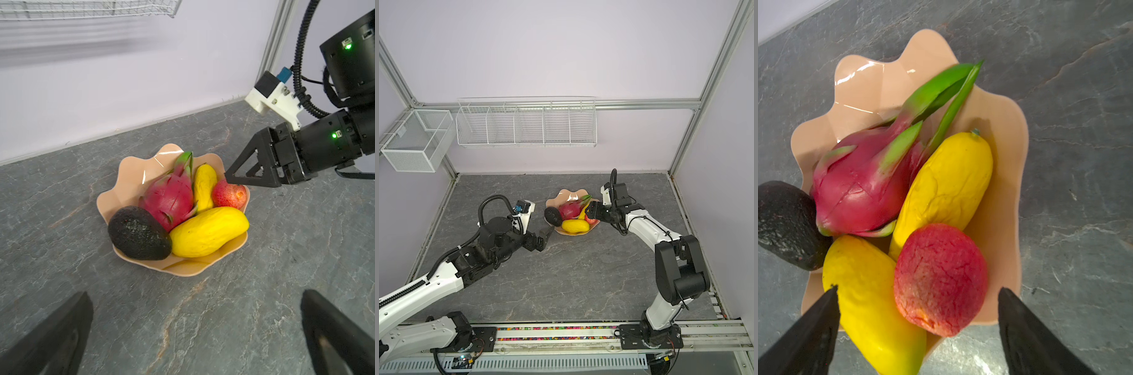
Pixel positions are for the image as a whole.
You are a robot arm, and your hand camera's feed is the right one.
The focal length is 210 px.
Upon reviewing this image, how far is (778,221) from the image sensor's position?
16.5 cm

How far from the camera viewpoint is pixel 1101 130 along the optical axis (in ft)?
0.565

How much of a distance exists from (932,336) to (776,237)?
0.149m

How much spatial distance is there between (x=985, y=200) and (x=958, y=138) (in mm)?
48

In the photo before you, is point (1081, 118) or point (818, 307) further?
point (1081, 118)

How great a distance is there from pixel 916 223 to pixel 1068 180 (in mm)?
122

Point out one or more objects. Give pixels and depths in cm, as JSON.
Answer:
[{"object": "red apple", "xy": [939, 279], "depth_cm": 11.1}, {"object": "avocado", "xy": [780, 220], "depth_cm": 16.6}, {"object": "magenta dragon fruit", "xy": [862, 191], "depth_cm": 15.0}]

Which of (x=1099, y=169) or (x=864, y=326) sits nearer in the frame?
(x=864, y=326)

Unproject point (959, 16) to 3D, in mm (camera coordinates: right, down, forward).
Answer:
(14, -174, 226)

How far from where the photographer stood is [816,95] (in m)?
0.315

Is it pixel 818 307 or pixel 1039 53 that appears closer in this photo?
pixel 818 307

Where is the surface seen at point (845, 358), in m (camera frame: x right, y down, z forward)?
(-0.121, 0.191, 0.243)

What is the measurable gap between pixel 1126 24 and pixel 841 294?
27.9cm

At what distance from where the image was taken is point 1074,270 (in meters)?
0.171

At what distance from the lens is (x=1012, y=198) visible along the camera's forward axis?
0.140 meters

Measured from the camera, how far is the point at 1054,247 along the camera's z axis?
176 mm

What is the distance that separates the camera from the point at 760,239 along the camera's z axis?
0.526ft

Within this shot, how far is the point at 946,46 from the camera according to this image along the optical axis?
15.2 centimetres
